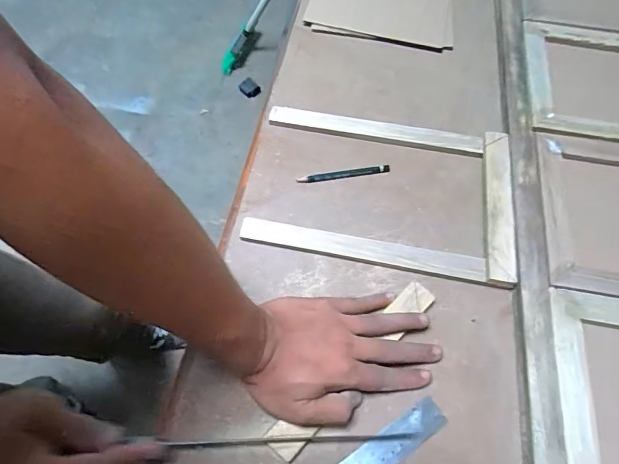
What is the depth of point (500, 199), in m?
0.452
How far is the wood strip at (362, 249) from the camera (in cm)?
42.7
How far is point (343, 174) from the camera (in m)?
0.472
